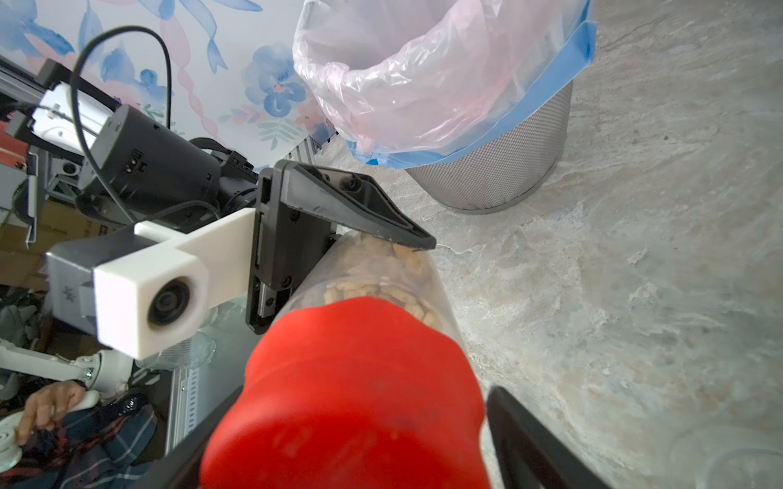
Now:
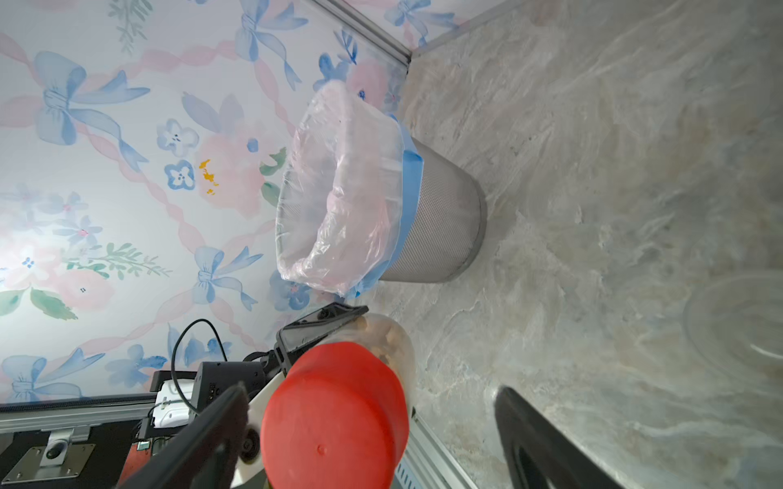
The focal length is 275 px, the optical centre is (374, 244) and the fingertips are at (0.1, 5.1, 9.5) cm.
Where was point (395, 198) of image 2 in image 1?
[520, 86]
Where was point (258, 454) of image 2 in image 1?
[181, 319]
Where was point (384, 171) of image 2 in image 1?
[545, 35]
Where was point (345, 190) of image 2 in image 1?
[500, 14]
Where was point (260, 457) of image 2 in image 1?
[184, 329]
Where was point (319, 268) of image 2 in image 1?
[365, 99]
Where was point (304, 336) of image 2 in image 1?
[322, 206]
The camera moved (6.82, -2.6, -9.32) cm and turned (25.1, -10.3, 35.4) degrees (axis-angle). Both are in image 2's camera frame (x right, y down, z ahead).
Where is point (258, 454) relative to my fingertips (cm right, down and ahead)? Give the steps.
Match in image 1: (181, 319)
Lens distortion: small, but non-square pixels can throw off triangulation
Depth ≈ 18.7 cm
Right of the camera ≈ -7.9 cm
Down from the camera ≈ 13.3 cm
Offset = (right, down, depth) − fingertips = (-7.9, 13.3, 18.7) − (0.1, 5.1, 9.5) = (-8.0, 8.2, 9.2) cm
Would closing now pinch that exact spot? no
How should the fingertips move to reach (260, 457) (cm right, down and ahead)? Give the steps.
Match in image 1: (184, 329)
Lens distortion: small
Without the rotation = (184, 329) rotated by (-25.1, 10.3, -35.4) degrees = (337, 590)
Shift in y = 590 − 457 = 133 px
Pixels from centre = 590 − 244 = 346 px
Depth = (focal length × move down − pixels from centre × move ahead) / shift = (275 × (-2.6) − 346 × (-9.32)) / 133 = (-715 − (-3224.72)) / 133 = 2509.72 / 133 = 18.9 cm
Right of the camera ≈ -7.8 cm
Down from the camera ≈ 13.7 cm
Offset = (right, down, depth) − fingertips = (-7.8, 13.7, 18.9) − (0.1, 5.1, 9.5) = (-7.9, 8.6, 9.4) cm
Would closing now pinch that exact spot? no
